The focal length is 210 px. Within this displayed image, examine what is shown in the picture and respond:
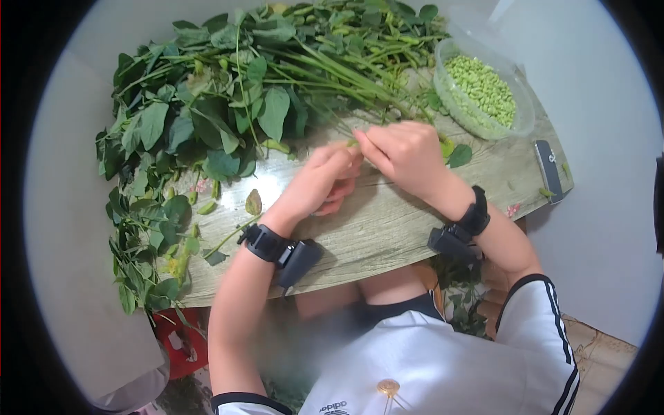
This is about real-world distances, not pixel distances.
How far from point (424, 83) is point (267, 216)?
13.87 inches

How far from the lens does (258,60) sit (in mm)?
236

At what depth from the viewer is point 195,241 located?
28.4 centimetres

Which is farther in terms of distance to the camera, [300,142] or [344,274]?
[300,142]

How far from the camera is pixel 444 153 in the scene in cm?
31.7

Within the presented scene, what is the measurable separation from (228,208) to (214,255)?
3.11 inches

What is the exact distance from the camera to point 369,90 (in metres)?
0.269

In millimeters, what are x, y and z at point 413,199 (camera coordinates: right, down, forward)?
(97, -9, 303)

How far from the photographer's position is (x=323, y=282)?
282mm

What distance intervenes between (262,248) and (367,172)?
0.585ft

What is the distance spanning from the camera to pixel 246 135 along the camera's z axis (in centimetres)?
30.9

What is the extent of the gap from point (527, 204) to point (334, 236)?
37.4 cm

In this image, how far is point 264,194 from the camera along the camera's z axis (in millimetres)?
306

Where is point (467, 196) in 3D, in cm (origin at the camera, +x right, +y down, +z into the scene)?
(15.0, -1.3, 23.4)

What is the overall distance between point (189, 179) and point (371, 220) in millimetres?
328

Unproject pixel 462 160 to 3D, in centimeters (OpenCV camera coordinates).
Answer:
(19.5, -7.8, 31.7)

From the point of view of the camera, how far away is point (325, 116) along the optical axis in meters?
0.300

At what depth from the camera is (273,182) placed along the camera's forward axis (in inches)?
12.17

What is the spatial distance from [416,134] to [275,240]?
0.195m
